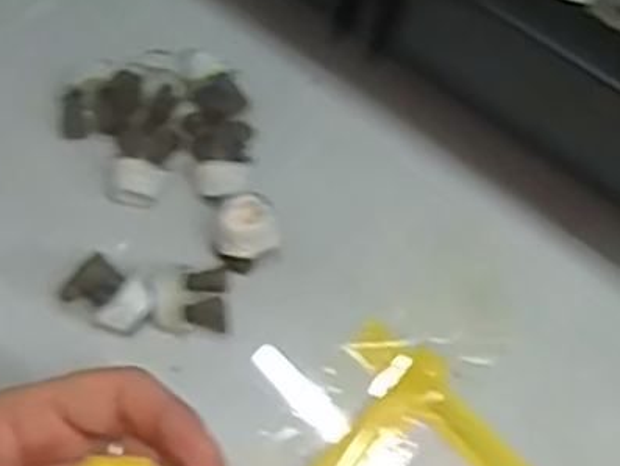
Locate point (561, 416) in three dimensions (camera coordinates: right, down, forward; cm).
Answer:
(8.6, 6.3, 33.5)

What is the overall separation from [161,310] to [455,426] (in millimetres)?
107

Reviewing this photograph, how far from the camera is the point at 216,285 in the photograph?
0.336m

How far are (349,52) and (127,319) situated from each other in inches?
4.89

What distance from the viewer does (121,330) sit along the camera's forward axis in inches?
12.87

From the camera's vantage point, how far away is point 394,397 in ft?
1.072

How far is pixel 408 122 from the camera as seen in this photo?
351 millimetres

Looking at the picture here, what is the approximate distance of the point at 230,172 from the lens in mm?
340

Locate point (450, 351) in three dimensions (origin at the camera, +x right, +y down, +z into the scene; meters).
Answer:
(0.049, 0.041, 0.336)

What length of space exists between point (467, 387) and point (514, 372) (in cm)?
1.9

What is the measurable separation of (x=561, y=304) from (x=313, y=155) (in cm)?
10.5

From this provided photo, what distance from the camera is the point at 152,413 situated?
10.82 inches

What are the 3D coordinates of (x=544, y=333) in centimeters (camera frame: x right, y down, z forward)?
(8.4, 3.6, 34.6)

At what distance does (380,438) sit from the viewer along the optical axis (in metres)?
0.323

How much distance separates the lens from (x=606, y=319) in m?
0.352

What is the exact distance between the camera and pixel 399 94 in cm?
34.9
